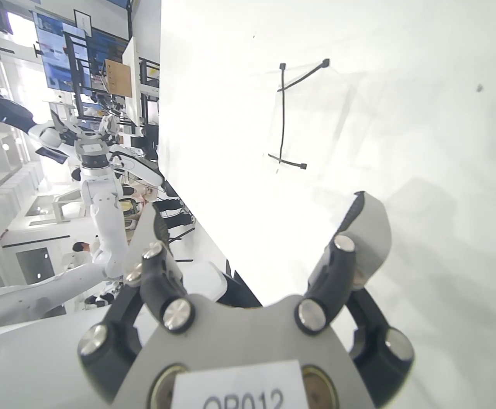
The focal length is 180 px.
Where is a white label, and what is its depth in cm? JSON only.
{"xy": [274, 385], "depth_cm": 4.3}
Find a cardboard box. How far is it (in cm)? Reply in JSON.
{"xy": [117, 73], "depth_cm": 132.1}
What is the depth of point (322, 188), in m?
0.178
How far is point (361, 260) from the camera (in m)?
0.078
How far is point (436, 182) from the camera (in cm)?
11.6
